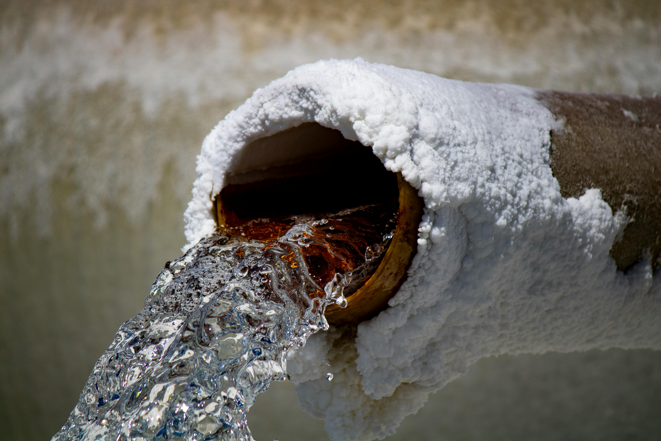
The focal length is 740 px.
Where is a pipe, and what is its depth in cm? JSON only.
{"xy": [326, 198], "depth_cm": 40.6}
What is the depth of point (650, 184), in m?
0.37
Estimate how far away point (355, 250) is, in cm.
32.7
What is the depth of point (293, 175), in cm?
39.7
